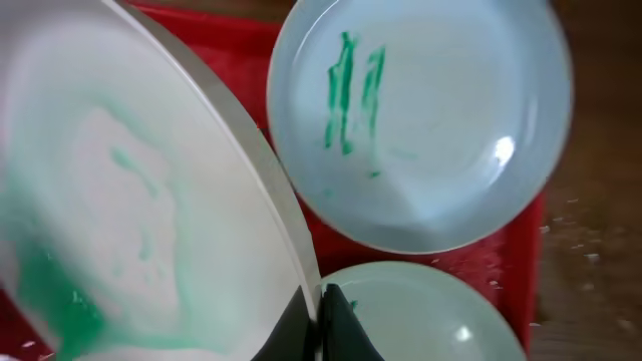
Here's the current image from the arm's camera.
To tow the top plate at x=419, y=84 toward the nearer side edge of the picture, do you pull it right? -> yes
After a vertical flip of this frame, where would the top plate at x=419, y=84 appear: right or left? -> right
